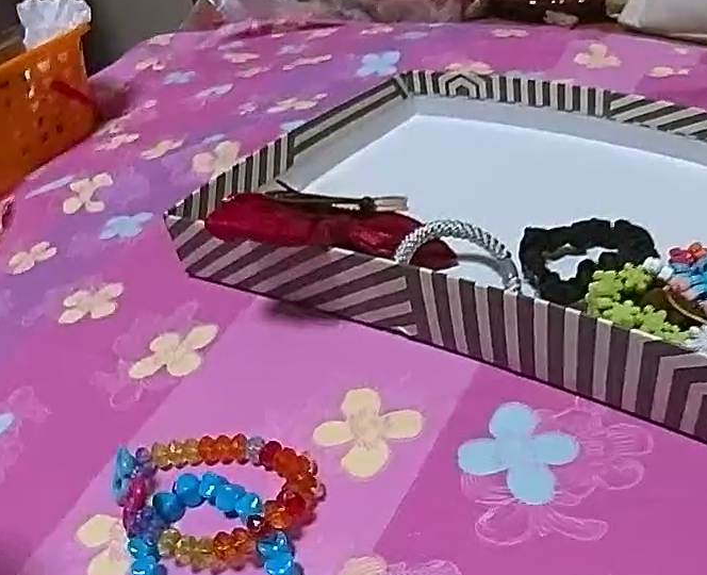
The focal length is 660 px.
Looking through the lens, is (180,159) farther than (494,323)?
Yes

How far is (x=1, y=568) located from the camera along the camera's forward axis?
0.20 metres

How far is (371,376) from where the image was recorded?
25.0cm

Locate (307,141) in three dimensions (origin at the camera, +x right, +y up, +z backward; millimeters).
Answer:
(-28, 90, -394)

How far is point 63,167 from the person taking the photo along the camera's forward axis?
0.59m

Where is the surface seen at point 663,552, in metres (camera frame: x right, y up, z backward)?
(0.091, -0.072, -0.164)

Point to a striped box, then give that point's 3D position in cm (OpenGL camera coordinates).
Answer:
(597, 362), at (8.0, -2.2, -20.6)

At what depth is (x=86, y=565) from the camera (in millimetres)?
197

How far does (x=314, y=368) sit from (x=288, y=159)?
0.17 meters

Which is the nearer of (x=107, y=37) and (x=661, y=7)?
(x=661, y=7)

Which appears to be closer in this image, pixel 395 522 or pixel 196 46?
pixel 395 522

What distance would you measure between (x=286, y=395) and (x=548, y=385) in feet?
0.32

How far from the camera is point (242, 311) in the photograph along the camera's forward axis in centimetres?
30.5

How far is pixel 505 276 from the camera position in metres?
0.28

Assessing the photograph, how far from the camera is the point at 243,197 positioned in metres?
0.27

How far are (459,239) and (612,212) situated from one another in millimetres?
84

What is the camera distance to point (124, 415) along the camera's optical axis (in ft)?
0.85

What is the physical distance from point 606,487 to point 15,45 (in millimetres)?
641
